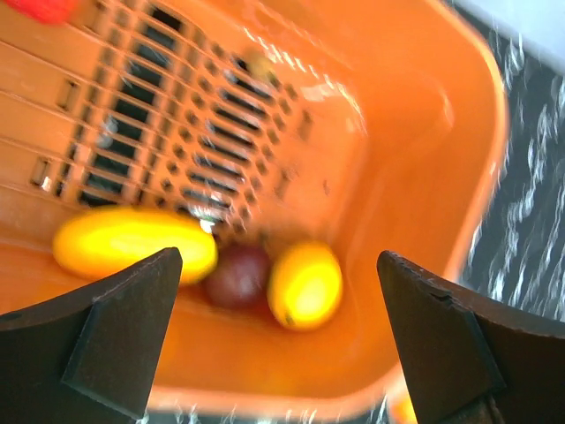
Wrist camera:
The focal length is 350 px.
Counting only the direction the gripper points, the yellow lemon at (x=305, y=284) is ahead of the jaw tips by 6.6 cm.
